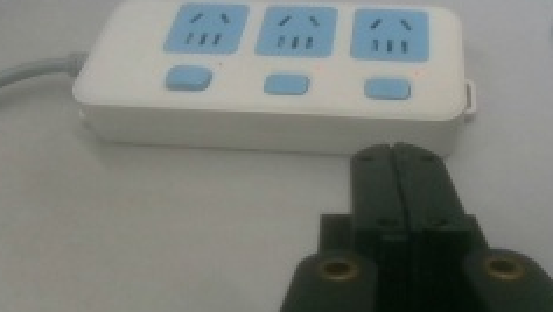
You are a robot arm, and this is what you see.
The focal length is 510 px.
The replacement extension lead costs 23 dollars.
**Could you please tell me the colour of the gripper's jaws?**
The gripper's jaws are black.

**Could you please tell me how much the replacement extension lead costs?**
The replacement extension lead costs 23 dollars.

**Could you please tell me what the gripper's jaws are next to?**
The gripper's jaws are next to a power strip.

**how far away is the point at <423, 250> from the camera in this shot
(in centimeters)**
~8.0 centimetres

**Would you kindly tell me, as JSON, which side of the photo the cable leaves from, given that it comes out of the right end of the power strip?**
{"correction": "The cable comes out of the left end of the power strip, not the right.", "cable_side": "left"}

